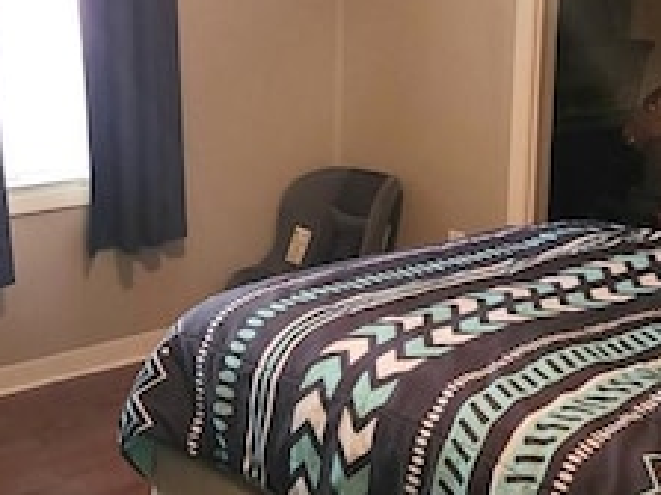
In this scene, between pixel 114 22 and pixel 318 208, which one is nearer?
pixel 114 22

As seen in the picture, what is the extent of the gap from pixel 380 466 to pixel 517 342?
14.3 inches

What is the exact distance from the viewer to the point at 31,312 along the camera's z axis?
148 inches

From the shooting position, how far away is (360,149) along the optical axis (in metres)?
4.44

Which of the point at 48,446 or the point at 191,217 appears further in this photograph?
the point at 191,217

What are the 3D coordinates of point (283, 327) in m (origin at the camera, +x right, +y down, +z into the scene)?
(-0.09, 0.15, 2.26)

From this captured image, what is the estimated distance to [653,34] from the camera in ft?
17.9

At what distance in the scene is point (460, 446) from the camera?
6.20ft

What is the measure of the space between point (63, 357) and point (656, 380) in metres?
2.31

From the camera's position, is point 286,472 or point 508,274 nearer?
point 286,472

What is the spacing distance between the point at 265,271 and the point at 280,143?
1.53 ft

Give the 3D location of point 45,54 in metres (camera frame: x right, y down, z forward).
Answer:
(-0.88, -0.60, 3.66)

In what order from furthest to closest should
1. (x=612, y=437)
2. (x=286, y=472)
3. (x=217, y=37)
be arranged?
(x=217, y=37) → (x=286, y=472) → (x=612, y=437)

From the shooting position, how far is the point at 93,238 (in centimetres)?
380

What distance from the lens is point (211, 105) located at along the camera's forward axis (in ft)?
13.4

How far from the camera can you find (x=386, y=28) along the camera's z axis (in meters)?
4.25

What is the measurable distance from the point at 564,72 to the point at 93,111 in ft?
7.34

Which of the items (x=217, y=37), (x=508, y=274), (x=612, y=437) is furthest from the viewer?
(x=217, y=37)

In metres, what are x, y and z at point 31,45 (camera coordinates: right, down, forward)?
(-0.92, -0.62, 3.62)

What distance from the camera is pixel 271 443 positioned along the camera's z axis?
216 centimetres

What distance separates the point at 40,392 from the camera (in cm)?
374

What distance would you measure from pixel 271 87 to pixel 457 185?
2.41 feet

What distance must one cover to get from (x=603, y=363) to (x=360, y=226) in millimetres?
2166
